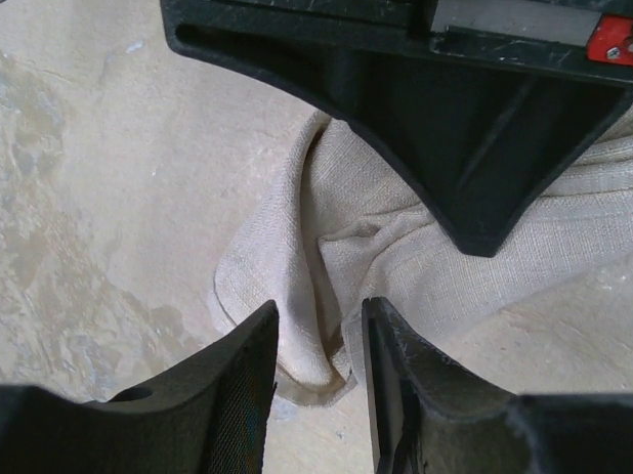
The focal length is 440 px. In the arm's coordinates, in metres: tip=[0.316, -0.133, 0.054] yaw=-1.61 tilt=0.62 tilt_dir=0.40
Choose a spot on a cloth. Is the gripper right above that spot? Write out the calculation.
Cloth: at (342, 243)
Where the gripper would land: (348, 281)
Gap right in the picture: about -0.003 m
Gap up in the picture: about 0.015 m
Picture right, in the arm's axes = (cos(yaw), sin(yaw)) = (cos(-1.61), sin(-1.61)) = (-0.039, -0.999)
Picture up, in the arm's axes = (-sin(yaw), cos(yaw)) = (0.999, -0.039)
Move = gap right * picture right + gap up * picture up = -0.003 * (-0.039, -0.999) + 0.015 * (0.999, -0.039) = (0.015, 0.002) m
New position = tip + move = (0.316, -0.133) + (0.015, 0.002) = (0.331, -0.131) m
Distance to move = sqrt(0.015^2 + 0.002^2) = 0.015 m
Lined up (within 0.02 m)? 0.015 < 0.02, so yes
